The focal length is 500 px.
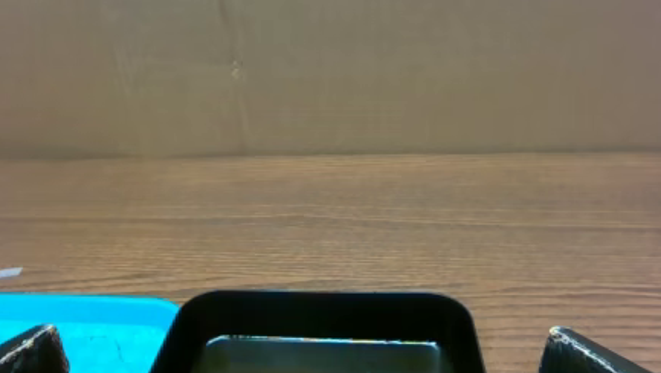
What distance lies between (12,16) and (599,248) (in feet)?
2.277

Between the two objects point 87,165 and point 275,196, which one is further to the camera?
point 87,165

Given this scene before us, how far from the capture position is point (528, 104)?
0.594 meters

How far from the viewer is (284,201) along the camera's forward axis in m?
0.540

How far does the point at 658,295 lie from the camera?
0.381 metres

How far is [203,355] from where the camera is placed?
33.6 centimetres

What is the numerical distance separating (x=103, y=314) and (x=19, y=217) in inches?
9.65

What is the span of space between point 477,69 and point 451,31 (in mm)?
55

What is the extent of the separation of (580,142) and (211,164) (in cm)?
45.8

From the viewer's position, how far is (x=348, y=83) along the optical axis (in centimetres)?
59.6

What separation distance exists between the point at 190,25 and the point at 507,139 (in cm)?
40.8

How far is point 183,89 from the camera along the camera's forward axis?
2.015ft

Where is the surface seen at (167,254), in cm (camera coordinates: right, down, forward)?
(-15.3, 6.3, 45.6)

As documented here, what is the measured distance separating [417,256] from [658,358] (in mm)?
178

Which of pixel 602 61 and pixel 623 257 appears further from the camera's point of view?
pixel 602 61

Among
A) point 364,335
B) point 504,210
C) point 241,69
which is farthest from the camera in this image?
point 241,69

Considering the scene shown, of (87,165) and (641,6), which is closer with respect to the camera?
(641,6)

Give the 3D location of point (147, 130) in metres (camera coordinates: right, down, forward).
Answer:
(-0.246, -0.075, 0.648)

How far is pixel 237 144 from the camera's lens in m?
0.649

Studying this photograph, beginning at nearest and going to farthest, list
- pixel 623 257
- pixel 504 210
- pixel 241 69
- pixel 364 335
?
pixel 364 335 → pixel 623 257 → pixel 504 210 → pixel 241 69

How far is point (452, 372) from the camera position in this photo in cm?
31.6

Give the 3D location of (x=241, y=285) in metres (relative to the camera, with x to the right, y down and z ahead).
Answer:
(-0.074, 0.082, 0.412)

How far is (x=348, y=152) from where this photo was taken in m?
0.643
